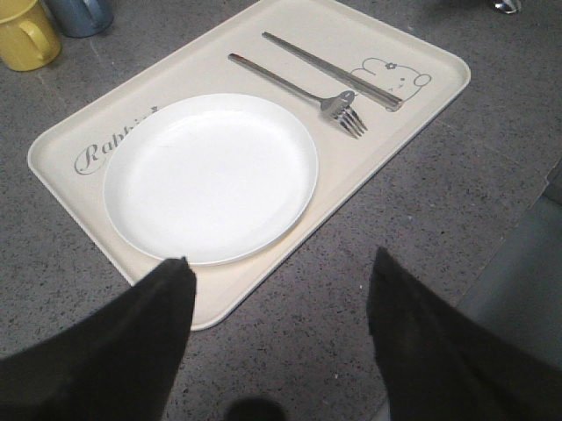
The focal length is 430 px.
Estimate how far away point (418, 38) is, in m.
0.484
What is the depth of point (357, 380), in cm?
28.4
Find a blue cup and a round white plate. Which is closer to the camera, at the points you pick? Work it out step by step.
Blue cup: pixel (81, 17), depth: about 50.8 cm
Round white plate: pixel (209, 180), depth: about 38.2 cm
Comparison: 38.2 < 50.8
Answer: round white plate
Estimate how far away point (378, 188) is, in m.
0.371
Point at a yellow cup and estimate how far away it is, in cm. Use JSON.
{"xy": [30, 44], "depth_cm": 47.1}
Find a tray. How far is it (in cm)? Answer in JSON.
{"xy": [68, 155], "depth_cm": 41.5}
